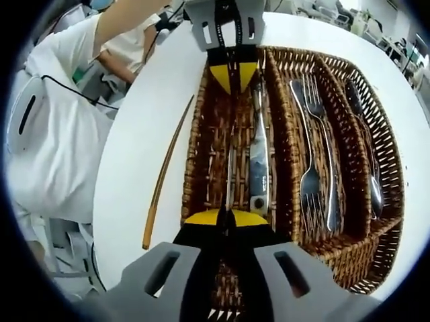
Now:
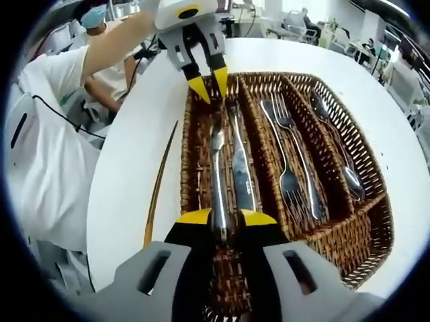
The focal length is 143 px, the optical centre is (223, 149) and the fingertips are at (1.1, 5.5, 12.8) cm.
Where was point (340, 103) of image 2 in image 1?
[377, 100]
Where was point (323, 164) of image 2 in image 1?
[350, 168]
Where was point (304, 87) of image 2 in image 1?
[338, 73]
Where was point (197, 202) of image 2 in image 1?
[204, 192]
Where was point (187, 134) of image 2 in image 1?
[198, 114]
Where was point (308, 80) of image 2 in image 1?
[344, 66]
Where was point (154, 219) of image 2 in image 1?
[159, 203]
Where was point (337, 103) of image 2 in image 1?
[374, 99]
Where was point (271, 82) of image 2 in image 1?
[303, 62]
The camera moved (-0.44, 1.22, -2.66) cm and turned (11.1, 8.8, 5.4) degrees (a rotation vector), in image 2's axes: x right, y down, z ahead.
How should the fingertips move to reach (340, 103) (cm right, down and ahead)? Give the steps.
Same point in image 1: (377, 100)
Lens distortion: too large to triangulate
Depth by eye ≈ 17.0 cm
Right of the camera ≈ 19.8 cm
Down from the camera ≈ -7.8 cm
Offset = (right, down, depth) - fingertips = (19.8, -7.8, 17.0) - (1.1, 5.5, 12.8) = (18.7, -13.3, 4.2) cm
Between the fingers? no
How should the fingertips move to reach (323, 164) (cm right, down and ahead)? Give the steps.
Same point in image 1: (350, 168)
Lens distortion: too large to triangulate
Depth by eye ≈ 14.8 cm
Right of the camera ≈ 12.7 cm
Down from the camera ≈ 1.9 cm
Offset = (right, down, depth) - fingertips = (12.7, 1.9, 14.8) - (1.1, 5.5, 12.8) = (11.6, -3.6, 2.0) cm
Between the fingers? no
